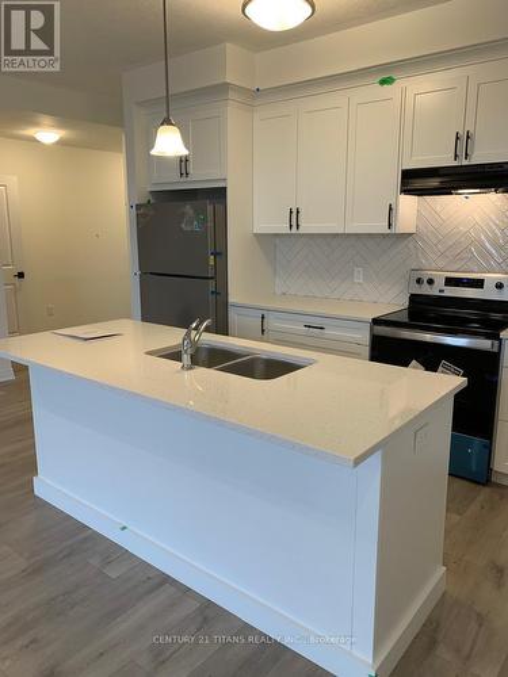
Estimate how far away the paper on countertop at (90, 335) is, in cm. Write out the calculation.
Edge pixels: (51, 332), (118, 336)
Physical size ≈ 34.8 cm
Size in pixels = √((118 − 51)² + (336 − 332)²) = 67 px
Focal length ≈ 520 px
Depth = focal length × physical size / size in pixels = 520 × 34.8 / 67 = 270.1 cm
